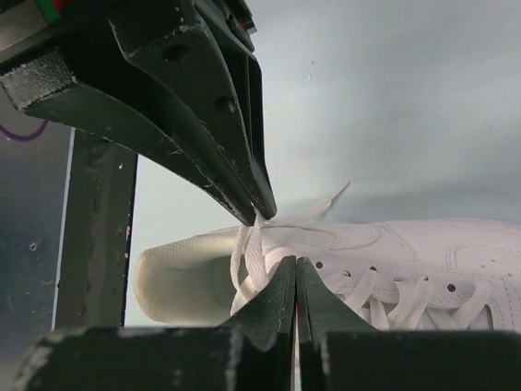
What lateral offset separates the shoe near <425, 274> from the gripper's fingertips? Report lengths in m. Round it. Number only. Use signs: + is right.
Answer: +0.06
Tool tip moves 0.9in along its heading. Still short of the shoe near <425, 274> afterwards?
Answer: no
